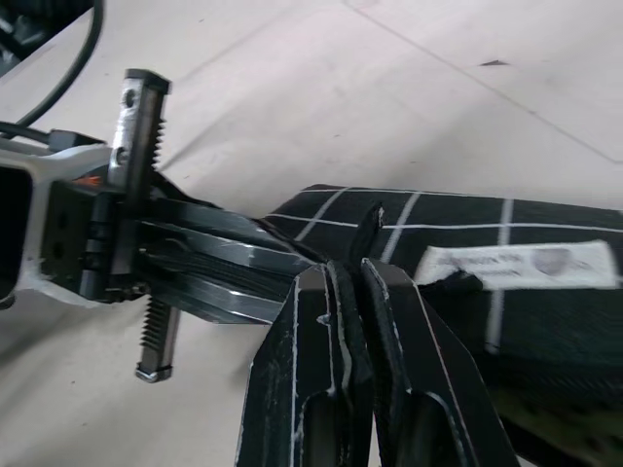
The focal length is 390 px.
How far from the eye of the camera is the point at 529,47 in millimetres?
221

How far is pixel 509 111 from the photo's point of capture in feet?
0.681

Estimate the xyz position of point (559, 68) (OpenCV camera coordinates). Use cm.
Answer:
(13.9, -9.1, 20.9)

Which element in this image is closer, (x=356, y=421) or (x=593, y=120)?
(x=356, y=421)

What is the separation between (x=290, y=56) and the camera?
0.288 m

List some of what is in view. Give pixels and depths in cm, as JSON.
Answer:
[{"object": "white label", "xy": [525, 262], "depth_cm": 12.6}, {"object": "grid pouch", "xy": [545, 326], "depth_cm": 11.0}]

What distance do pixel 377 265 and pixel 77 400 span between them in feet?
0.732

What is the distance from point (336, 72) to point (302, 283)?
0.737ft

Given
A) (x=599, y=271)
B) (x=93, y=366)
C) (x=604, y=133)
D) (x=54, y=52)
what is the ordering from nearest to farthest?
(x=599, y=271) → (x=604, y=133) → (x=93, y=366) → (x=54, y=52)

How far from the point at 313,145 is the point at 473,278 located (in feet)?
0.478

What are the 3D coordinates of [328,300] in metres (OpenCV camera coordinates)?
(0.004, 0.013, 0.073)

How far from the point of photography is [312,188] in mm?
225

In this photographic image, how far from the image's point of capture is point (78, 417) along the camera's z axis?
21.7 centimetres

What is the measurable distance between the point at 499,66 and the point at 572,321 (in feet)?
0.561

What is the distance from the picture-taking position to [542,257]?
0.412 ft

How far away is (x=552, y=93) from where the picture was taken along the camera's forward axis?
0.203 m

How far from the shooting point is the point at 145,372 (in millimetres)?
155

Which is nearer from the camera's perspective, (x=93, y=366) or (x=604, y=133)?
(x=604, y=133)
